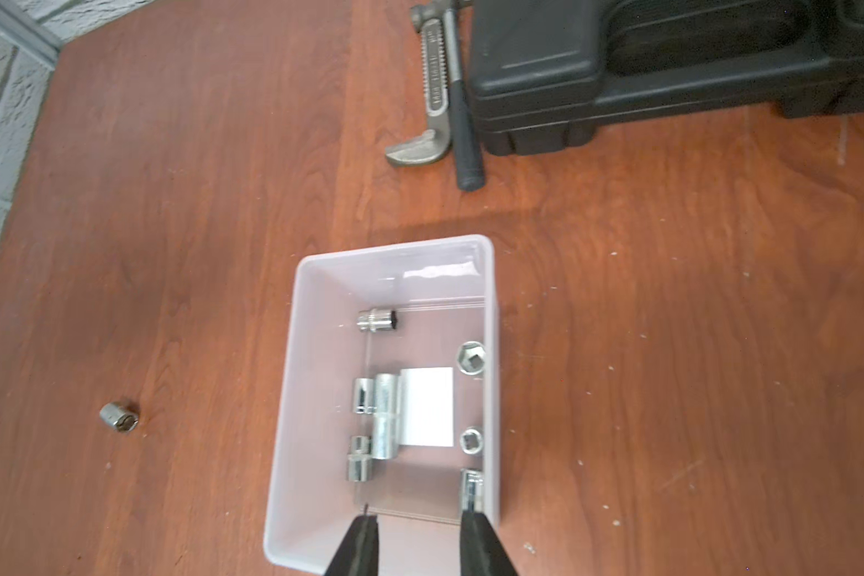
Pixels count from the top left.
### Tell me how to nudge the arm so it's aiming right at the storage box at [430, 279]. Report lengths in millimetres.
right: 3, up: 13

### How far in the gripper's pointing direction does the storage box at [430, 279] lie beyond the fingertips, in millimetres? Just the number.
143

